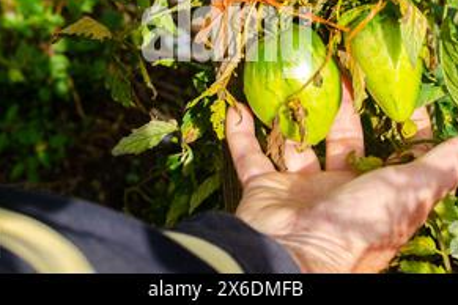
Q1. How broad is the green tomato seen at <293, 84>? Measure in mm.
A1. approximately 60 millimeters

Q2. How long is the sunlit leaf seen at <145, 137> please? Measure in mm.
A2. approximately 50 millimeters

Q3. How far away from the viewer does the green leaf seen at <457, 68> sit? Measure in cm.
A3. approximately 83.5 centimeters

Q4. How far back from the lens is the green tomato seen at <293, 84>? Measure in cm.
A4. approximately 79.3 centimeters

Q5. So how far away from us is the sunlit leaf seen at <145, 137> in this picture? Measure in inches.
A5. approximately 34.8 inches

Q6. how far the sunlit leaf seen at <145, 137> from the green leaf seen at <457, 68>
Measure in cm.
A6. approximately 22.0 centimeters

